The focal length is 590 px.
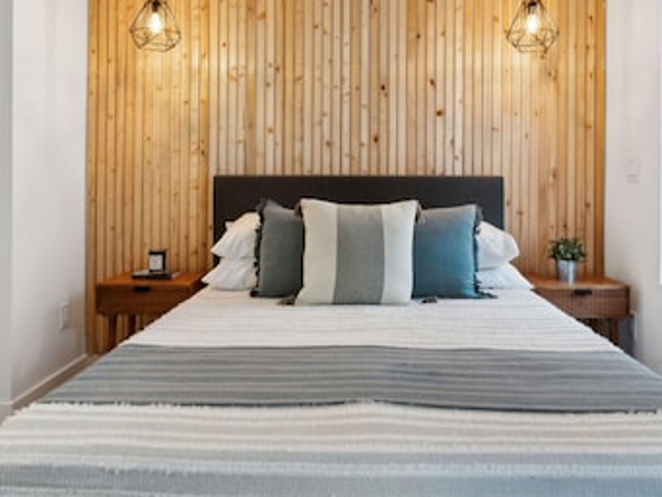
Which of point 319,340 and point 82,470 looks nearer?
point 82,470

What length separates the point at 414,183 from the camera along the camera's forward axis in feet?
10.3

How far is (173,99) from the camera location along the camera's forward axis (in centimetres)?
327

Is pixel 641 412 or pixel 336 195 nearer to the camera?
pixel 641 412

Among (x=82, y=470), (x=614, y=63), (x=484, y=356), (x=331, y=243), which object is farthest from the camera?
(x=614, y=63)

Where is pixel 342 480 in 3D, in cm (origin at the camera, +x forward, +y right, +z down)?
(108, 2, 41)

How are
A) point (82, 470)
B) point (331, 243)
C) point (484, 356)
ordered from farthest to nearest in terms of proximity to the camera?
point (331, 243) > point (484, 356) > point (82, 470)

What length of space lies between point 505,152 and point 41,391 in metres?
2.70

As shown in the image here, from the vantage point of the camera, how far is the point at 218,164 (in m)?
3.29

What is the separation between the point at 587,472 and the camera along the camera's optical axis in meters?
1.07

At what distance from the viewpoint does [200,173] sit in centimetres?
330

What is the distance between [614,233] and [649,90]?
0.80 metres

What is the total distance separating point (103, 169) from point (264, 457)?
8.62ft

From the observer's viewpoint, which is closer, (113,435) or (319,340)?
(113,435)

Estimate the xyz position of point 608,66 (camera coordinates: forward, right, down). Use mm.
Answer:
(3137, 1547, -1011)

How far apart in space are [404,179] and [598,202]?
3.67 feet

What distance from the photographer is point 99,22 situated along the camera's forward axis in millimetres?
3260

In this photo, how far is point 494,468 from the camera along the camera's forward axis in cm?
108

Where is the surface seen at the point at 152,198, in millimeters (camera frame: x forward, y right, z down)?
(3338, -993, -285)

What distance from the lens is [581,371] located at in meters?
1.52

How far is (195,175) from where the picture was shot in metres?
3.31

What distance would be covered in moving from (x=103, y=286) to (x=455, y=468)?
235 cm

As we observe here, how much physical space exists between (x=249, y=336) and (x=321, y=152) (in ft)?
5.14
